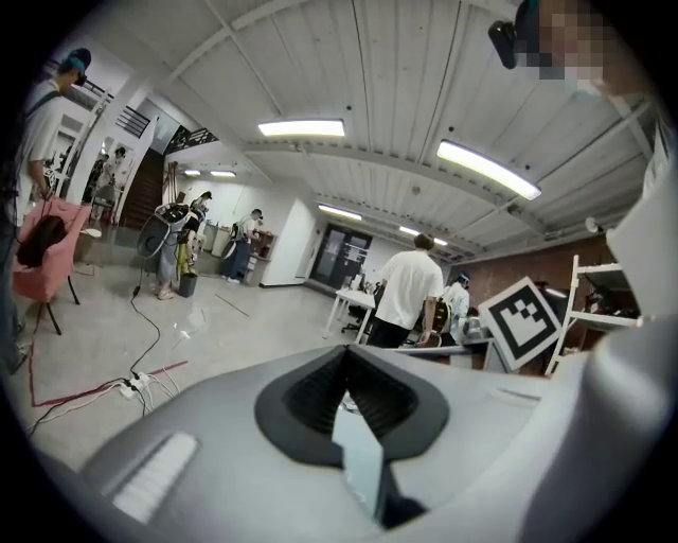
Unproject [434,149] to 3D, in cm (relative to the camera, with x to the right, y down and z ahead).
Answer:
(116.9, -153.7, 156.8)

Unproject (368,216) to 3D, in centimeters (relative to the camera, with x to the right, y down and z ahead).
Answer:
(74.5, -155.3, 447.8)

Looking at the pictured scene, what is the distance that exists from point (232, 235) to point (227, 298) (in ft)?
5.09

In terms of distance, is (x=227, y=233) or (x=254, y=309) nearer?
(x=254, y=309)

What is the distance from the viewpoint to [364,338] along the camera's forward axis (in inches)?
113.65

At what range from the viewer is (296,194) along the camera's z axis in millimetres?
3707

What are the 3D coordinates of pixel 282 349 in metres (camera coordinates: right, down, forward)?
(-0.709, 0.936, 1.707)

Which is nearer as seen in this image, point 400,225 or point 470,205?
point 470,205

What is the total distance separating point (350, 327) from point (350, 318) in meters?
0.79

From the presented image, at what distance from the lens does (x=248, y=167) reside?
3.33m

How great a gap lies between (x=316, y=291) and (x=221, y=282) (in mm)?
2878

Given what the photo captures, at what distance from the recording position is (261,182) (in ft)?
12.83

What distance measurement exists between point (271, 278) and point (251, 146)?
10.002 ft

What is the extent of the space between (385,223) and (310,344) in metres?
3.73

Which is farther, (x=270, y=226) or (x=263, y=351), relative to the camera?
(x=270, y=226)

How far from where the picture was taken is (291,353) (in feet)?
5.57

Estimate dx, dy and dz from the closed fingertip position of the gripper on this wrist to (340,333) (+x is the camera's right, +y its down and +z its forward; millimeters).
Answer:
(-42, 1100, 2680)

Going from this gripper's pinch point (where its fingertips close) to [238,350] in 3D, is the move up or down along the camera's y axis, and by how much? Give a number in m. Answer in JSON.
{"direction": "down", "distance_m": 0.762}

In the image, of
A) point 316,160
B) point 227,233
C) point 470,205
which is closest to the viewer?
point 470,205

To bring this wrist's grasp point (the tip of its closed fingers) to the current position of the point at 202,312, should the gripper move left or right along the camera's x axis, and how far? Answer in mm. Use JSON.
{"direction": "left", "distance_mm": 1798}

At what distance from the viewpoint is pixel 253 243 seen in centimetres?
370.5

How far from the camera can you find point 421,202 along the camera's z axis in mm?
2934

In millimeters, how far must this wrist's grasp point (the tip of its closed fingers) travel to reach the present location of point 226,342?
1898

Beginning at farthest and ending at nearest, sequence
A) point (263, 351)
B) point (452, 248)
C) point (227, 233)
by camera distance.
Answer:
point (452, 248) → point (227, 233) → point (263, 351)

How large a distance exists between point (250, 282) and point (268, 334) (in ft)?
6.34

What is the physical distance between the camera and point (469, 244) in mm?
3610

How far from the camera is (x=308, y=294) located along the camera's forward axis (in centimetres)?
483.3
